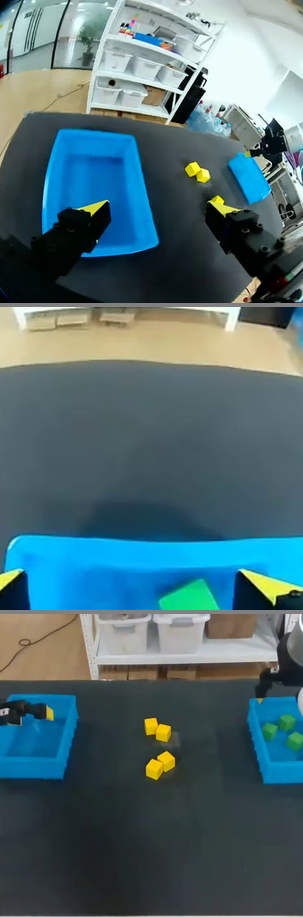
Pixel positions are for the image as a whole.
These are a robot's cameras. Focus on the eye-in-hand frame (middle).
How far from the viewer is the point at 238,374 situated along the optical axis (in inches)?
10.52

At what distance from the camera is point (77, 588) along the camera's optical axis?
0.175 meters

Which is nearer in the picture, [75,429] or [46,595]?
[46,595]

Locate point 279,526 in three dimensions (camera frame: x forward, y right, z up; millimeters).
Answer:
(203, 100, -52)

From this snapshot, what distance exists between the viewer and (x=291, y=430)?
0.798 feet

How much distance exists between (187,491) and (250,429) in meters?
0.084

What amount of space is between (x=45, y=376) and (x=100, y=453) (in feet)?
0.349

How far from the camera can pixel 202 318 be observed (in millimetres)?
1346

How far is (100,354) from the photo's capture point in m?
1.219

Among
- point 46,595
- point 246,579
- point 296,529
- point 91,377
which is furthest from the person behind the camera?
point 91,377

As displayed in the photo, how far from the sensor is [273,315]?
1.285m

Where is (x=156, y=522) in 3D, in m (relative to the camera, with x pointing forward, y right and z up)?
(0.203, 0.003, -0.046)

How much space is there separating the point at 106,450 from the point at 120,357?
1.082 m

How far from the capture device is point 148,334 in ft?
4.199

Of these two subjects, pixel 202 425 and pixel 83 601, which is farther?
pixel 202 425

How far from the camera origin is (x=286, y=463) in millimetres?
228

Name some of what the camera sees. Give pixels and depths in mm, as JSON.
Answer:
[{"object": "green cubes", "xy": [192, 608], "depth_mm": 143}]

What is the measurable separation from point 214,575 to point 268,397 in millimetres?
175
